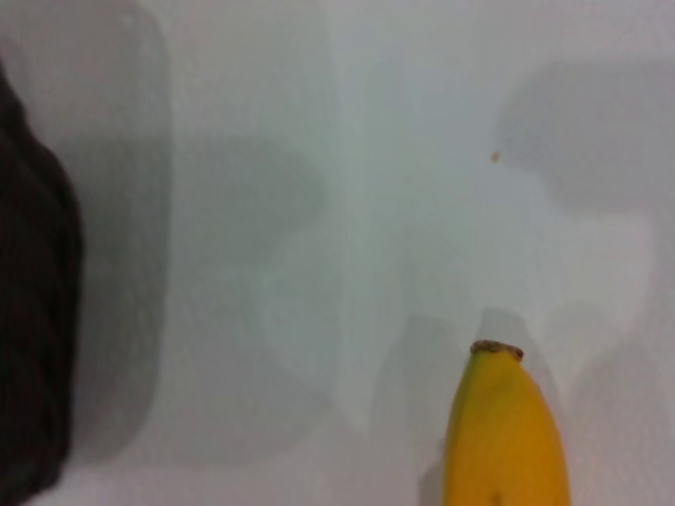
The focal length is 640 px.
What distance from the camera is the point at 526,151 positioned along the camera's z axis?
0.698 ft

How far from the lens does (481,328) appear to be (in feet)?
0.68

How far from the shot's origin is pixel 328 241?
21.5cm

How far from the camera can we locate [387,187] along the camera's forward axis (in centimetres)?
21.6

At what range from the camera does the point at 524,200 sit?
0.21 m
